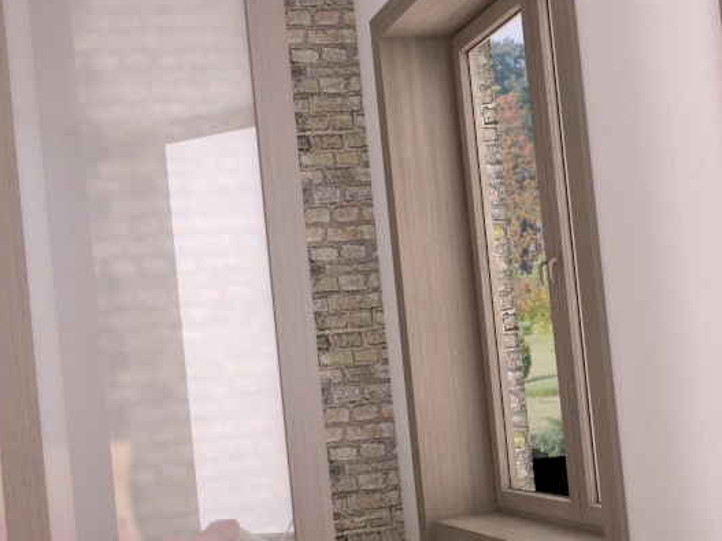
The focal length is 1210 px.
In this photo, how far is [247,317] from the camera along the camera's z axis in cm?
307

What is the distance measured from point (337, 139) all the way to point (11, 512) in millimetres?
3611

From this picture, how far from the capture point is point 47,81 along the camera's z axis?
3.00 m

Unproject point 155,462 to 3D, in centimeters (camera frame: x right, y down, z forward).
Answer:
(-51, 47, 296)

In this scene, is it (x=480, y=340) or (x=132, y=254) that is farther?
(x=480, y=340)

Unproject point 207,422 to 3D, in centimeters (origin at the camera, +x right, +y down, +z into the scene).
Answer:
(-38, 38, 301)

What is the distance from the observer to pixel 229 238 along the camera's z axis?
308 centimetres

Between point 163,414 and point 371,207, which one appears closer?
point 163,414

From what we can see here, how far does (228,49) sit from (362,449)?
3259mm

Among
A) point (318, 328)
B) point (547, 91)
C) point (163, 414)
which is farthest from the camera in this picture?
point (318, 328)

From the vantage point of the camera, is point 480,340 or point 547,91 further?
point 480,340

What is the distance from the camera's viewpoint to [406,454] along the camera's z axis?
5.94m

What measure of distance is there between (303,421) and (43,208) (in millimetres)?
829

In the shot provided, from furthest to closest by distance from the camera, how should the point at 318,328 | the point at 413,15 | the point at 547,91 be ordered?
the point at 318,328 → the point at 413,15 → the point at 547,91

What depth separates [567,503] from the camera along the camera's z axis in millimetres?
4947

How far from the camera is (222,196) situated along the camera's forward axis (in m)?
3.08

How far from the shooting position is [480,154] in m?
5.66

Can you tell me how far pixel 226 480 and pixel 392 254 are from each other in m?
2.93

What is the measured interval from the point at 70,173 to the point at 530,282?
8.74 feet

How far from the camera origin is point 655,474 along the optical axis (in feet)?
11.9

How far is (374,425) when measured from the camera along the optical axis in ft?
19.9

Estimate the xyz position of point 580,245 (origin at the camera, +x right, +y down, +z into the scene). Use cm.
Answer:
(71, -8, 395)

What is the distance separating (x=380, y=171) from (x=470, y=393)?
3.89 feet
